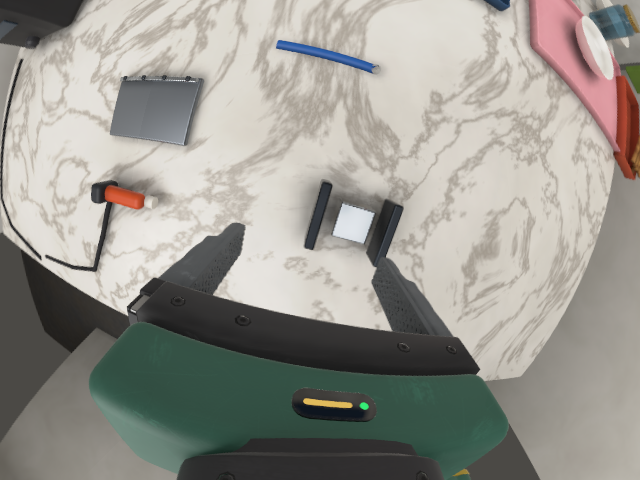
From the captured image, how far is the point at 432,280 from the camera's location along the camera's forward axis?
40.4 centimetres

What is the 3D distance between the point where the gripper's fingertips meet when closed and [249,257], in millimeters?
223

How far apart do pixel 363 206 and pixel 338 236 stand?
0.055m

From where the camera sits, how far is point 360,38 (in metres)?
0.275

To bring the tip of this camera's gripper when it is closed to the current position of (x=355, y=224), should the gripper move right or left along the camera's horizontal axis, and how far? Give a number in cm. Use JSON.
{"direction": "right", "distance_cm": 5.5}

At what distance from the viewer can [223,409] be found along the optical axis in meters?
0.036

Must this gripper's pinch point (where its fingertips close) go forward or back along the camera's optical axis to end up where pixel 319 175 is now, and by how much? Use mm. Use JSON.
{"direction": "forward", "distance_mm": 158}

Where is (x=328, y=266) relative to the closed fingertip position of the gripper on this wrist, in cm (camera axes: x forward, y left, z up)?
(20.3, -2.0, -3.1)

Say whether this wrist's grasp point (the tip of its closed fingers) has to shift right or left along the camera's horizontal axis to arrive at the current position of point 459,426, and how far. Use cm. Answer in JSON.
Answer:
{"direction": "right", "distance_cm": 4.1}

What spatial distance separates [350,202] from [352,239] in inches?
2.01

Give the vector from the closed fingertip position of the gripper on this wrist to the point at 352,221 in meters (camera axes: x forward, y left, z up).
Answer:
(0.140, -0.051, 0.036)

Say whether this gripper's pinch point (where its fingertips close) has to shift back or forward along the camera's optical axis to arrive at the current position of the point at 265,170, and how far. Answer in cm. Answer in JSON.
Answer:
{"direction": "forward", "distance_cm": 15.3}

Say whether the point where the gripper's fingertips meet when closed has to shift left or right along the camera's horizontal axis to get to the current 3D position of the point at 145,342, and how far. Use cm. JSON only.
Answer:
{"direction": "left", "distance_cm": 3.4}

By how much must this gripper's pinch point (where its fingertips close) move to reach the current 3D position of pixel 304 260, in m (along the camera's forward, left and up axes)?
(0.199, 0.018, -0.021)

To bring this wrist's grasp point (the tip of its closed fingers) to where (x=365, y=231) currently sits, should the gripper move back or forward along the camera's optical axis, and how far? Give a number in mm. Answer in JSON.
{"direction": "forward", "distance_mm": 144}

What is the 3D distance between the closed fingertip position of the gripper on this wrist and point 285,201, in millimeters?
187

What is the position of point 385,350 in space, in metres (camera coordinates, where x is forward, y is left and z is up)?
(0.067, -0.020, -0.034)

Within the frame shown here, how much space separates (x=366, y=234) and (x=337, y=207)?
56 millimetres

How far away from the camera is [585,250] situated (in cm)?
40.5

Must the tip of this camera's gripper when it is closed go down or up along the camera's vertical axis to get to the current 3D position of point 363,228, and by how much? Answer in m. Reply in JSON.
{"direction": "up", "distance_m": 0.027}
